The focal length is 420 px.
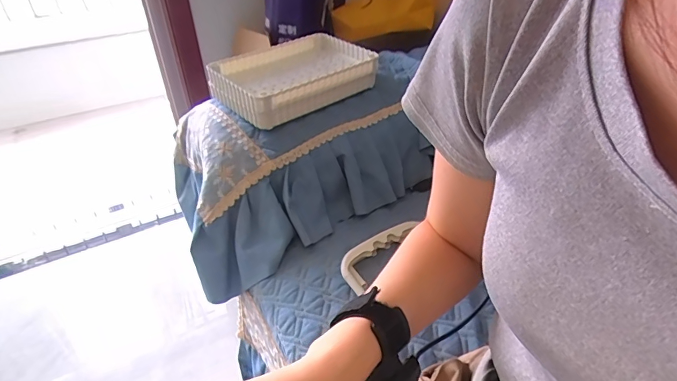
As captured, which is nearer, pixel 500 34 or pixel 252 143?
pixel 500 34

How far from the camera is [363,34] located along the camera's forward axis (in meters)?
1.162

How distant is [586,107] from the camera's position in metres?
0.195

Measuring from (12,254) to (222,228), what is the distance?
1565mm

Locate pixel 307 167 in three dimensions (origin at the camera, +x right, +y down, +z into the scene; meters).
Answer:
(-0.056, -0.042, 0.759)

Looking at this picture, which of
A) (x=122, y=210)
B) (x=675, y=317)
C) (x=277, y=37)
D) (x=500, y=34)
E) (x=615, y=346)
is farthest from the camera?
(x=122, y=210)

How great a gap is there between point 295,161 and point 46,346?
94.3 centimetres

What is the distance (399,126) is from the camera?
0.849 metres

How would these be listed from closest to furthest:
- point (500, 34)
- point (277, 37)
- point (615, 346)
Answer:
point (615, 346)
point (500, 34)
point (277, 37)

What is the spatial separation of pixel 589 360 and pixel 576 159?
0.098 m

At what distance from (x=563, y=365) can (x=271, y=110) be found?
1.993 ft

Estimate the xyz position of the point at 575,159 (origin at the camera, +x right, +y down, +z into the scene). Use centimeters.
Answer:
(11.4, -1.5, 20.2)

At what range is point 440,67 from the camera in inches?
11.03

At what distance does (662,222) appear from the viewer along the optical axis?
0.577 feet

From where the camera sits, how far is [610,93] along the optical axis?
7.17 inches

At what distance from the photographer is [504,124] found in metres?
0.236

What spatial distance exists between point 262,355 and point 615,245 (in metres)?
0.694

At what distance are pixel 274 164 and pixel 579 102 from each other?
58.3 centimetres

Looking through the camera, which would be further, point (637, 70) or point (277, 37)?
point (277, 37)

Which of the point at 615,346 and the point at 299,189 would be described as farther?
the point at 299,189

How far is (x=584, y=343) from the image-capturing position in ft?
0.674

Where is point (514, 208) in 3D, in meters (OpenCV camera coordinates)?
(0.099, 0.010, 0.237)

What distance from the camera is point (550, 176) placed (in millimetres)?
212
